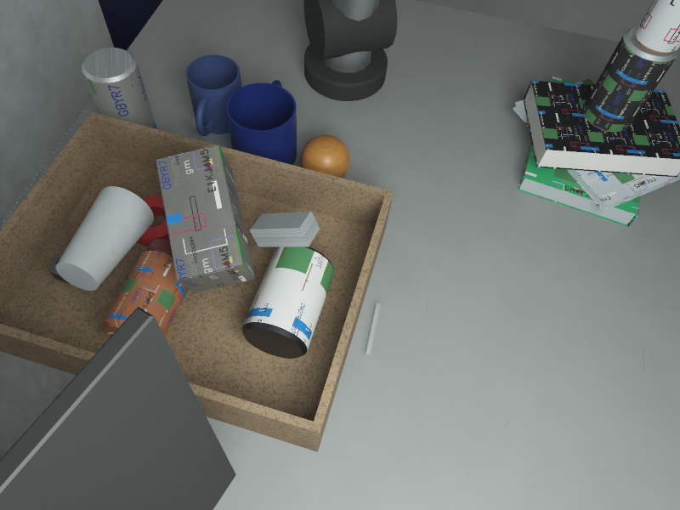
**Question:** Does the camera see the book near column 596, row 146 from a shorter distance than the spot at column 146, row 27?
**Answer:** yes

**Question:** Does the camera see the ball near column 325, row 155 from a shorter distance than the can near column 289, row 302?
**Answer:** no

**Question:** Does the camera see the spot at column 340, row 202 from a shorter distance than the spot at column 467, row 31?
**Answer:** yes

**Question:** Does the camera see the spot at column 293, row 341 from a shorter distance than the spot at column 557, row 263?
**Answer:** yes

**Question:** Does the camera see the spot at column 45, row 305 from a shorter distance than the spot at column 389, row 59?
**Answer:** yes

